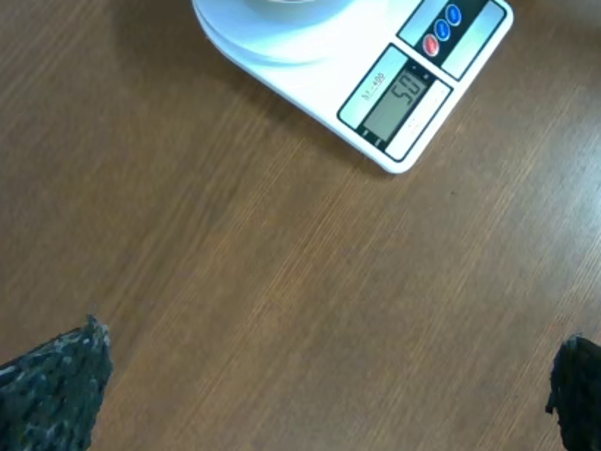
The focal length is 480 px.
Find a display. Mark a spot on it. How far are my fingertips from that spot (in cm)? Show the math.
Where the fingertips would meet: at (334, 359), depth ≈ 9.5 cm
Display: at (404, 93), depth ≈ 33.1 cm
Forward = object depth − fingertip depth = 33.1 − 9.5 = 23.6 cm
Right of the fingertips ≈ 4.6 cm
Down from the fingertips ≈ -10.1 cm
Total distance = √(forward² + right² + down²) = √(23.6² + 4.6² + (-10.1)²) = 26.1 cm
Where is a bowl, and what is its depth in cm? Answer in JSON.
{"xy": [316, 12], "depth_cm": 29.2}
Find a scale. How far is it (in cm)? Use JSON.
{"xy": [375, 66], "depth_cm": 33.1}
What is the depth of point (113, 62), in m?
0.358
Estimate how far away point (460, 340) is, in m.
0.317
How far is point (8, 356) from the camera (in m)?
0.317
